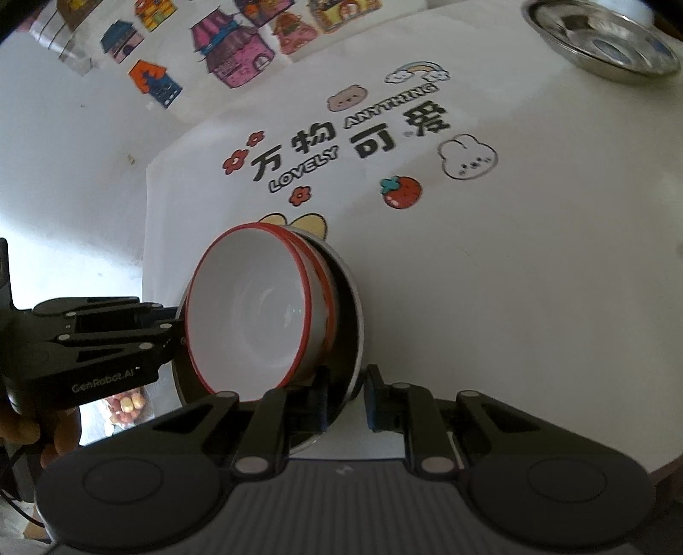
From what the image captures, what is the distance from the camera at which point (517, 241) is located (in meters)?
0.169

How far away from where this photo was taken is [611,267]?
0.140m

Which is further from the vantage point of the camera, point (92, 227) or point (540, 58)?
point (92, 227)

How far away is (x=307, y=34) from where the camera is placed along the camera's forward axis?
0.915 feet

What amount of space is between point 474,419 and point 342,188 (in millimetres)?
195

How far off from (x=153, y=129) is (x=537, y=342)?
48.4cm

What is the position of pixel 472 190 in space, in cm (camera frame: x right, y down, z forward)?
(8.3, -6.9, 18.8)

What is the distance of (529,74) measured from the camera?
19.1 centimetres

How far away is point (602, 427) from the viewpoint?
0.395 ft

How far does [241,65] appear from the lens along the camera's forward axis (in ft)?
0.975

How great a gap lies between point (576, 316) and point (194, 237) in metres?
0.316

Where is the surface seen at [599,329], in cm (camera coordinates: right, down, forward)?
(14.3, 1.9, 13.6)

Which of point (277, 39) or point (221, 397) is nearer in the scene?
point (221, 397)

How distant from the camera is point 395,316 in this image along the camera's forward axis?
186 millimetres

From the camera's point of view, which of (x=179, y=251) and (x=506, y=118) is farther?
(x=179, y=251)

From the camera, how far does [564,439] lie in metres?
0.055

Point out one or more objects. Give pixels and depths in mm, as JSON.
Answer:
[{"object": "desk", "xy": [555, 342], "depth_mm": 146}]

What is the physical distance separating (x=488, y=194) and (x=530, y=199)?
29 mm
